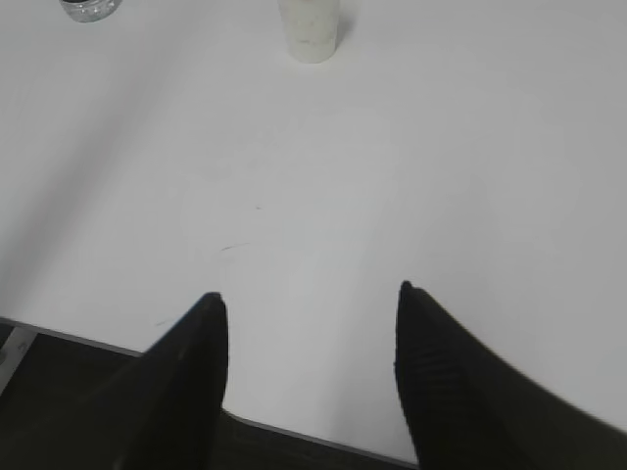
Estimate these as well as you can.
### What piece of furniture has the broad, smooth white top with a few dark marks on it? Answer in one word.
Table

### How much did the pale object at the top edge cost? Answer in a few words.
Can't tell from a photo.

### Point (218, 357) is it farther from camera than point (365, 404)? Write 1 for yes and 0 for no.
0

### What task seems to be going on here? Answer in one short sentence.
A gripper is held open over a mostly bare surface, but the exact task isn't clear.

